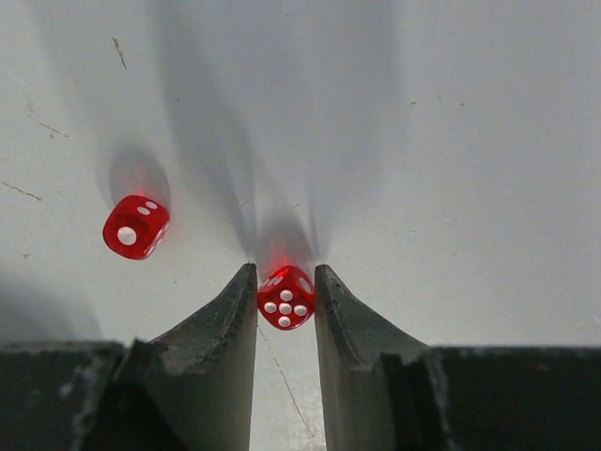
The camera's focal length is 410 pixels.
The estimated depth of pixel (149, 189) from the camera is 15.0 cm.
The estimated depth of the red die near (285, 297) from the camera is 14.4 cm.
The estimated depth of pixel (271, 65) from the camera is 13.5 cm.
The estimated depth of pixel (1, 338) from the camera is 17.4 cm.
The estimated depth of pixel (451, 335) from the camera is 16.5 cm.
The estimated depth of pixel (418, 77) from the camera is 13.5 cm.
